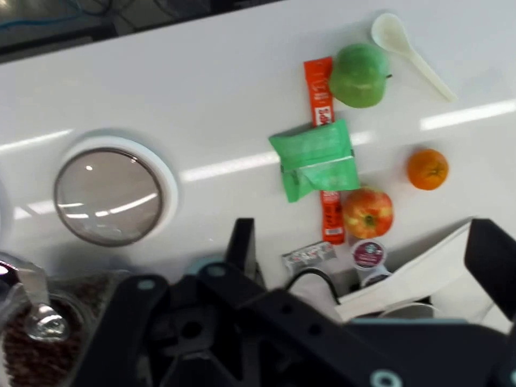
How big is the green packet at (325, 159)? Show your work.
Physical span ≈ 9.4 cm
Edge pixels: (280, 170), (353, 153)
Span in pixels = √((353 − 280)² + (170 − 153)²) = 75 px
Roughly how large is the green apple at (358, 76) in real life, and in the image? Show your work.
Physical span ≈ 7.2 cm
Edge pixels: (352, 107), (366, 43)
Span in pixels = √((366 − 352)² + (107 − 43)²) = 66 px
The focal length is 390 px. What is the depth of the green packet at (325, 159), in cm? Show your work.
Distance = focal length × physical span ÷ span in pixels = 390 × 9.4 ÷ 75 = 48.9 cm
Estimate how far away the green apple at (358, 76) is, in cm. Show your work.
Distance = focal length × physical span ÷ span in pixels = 390 × 7.2 ÷ 66 = 42.5 cm
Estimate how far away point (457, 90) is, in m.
0.501
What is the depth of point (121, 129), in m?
0.495
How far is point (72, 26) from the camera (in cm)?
125.1
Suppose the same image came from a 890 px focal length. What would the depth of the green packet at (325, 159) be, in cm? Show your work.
Distance = focal length × physical span ÷ span in pixels = 890 × 9.4 ÷ 75 = 111.5 cm
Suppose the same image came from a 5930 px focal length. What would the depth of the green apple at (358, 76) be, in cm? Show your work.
Distance = focal length × physical span ÷ span in pixels = 5930 × 7.2 ÷ 66 = 646.9 cm
